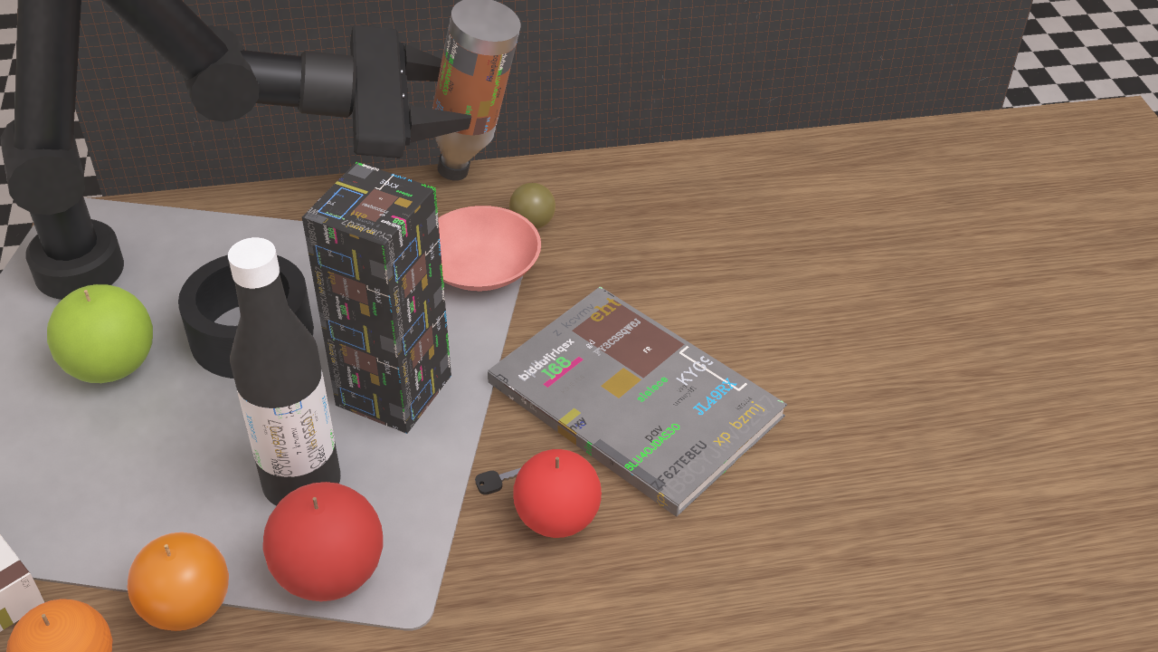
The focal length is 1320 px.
* **camera range to the bowl at (486, 247):** 119 cm
* **depth of the ball at (534, 204):** 119 cm
* **true distance the bowl at (486, 247) to the ball at (534, 204):** 6 cm
* **the bottle at (474, 78) z-depth:** 115 cm
* **farther item, pixel (423, 70) vs the book at (638, 398):** pixel (423, 70)
